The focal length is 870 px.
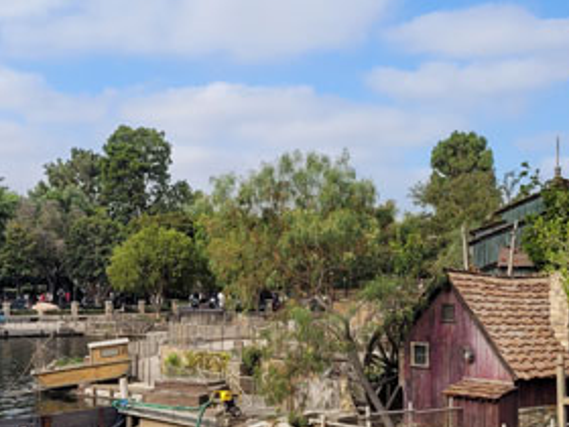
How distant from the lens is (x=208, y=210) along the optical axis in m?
39.7

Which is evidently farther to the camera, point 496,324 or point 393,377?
point 393,377

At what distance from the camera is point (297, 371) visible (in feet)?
111

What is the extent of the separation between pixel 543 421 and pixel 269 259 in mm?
12210

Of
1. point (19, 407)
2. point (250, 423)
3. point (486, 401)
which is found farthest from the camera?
point (19, 407)

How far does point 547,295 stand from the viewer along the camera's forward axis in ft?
111

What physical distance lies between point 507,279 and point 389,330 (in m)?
4.98

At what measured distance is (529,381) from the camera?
30.4m

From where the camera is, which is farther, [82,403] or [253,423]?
[82,403]

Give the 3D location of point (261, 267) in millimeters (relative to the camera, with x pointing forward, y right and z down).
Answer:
(36465, -1013, 2270)

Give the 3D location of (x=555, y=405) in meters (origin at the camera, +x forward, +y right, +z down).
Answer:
(31.09, 9.19, 6.63)

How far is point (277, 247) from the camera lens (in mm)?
36475

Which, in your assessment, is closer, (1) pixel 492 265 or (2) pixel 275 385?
(2) pixel 275 385

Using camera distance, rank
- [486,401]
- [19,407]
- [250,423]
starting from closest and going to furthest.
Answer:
[486,401]
[250,423]
[19,407]

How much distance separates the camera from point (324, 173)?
37752mm

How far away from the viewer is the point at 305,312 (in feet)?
107

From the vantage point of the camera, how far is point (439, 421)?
102 feet

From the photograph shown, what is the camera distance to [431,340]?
107 ft

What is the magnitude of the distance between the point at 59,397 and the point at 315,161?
24750 mm

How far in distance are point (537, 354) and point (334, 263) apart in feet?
28.5

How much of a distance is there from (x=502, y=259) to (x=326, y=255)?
16427 millimetres

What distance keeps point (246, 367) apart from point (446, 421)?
15463mm

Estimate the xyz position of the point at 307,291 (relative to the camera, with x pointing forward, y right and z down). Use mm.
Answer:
(37197, 939, 3341)
